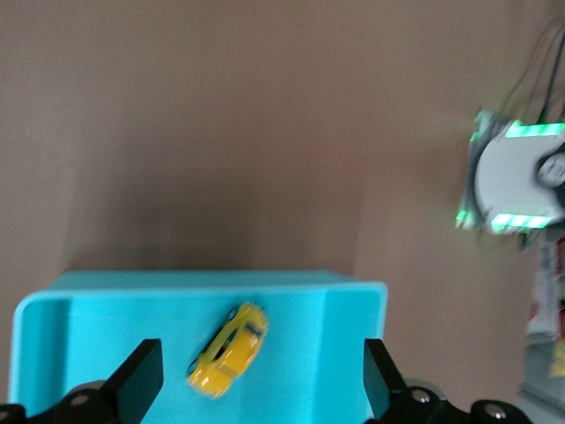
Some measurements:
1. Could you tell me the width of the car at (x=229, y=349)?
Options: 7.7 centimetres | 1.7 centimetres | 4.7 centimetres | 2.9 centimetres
4.7 centimetres
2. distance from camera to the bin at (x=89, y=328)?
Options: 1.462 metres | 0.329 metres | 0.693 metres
0.329 metres
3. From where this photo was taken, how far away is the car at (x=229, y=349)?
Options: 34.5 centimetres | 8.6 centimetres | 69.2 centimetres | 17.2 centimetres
34.5 centimetres
